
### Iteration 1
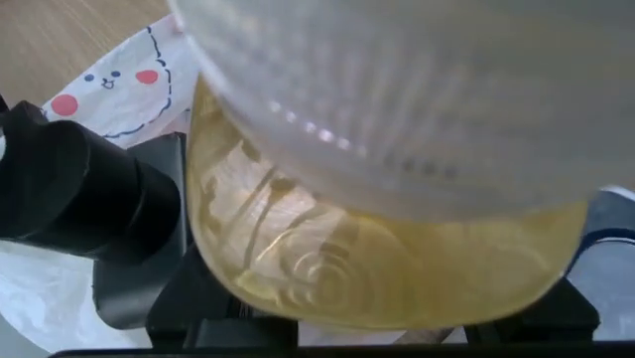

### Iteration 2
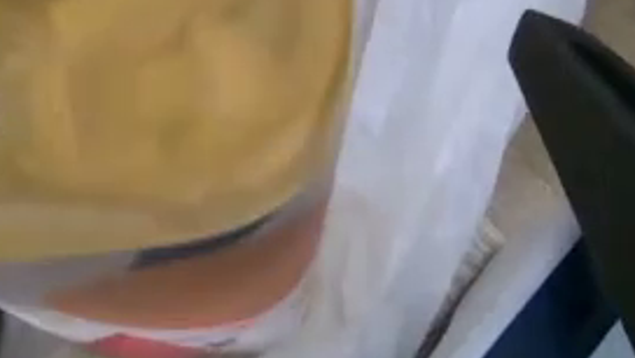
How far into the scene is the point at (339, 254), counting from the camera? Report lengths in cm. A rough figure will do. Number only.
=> 17
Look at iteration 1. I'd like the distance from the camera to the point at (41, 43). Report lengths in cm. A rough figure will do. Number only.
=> 37
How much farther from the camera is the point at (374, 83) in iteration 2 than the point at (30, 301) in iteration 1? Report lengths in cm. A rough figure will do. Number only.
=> 5
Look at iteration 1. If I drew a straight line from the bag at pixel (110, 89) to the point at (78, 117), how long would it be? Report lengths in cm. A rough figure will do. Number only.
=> 2
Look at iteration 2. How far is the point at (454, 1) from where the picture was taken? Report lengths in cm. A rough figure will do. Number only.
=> 18
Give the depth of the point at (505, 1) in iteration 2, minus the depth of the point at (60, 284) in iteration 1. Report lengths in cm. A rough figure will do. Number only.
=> 6
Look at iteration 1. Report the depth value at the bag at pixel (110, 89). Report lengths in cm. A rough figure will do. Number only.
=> 19
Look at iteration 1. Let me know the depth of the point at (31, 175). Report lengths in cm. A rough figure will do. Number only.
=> 8
